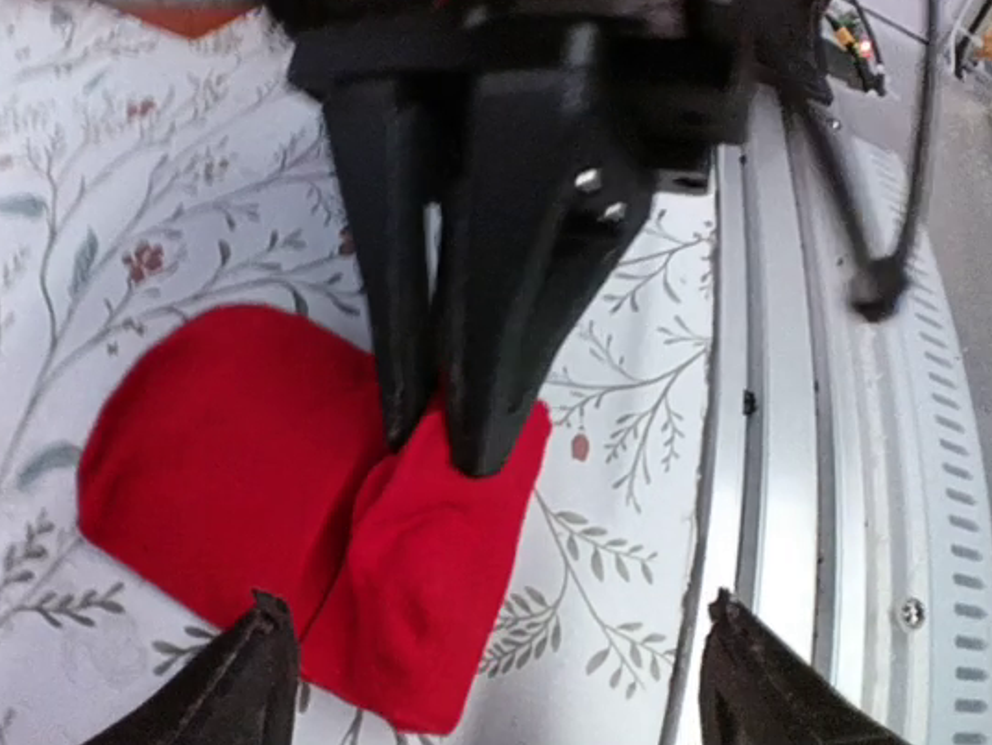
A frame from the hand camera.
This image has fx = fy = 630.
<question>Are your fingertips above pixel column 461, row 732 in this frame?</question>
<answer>yes</answer>
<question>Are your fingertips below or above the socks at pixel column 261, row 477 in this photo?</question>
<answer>below</answer>
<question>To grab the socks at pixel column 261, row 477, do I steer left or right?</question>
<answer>left</answer>
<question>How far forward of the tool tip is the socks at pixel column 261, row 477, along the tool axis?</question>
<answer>1.8 inches</answer>
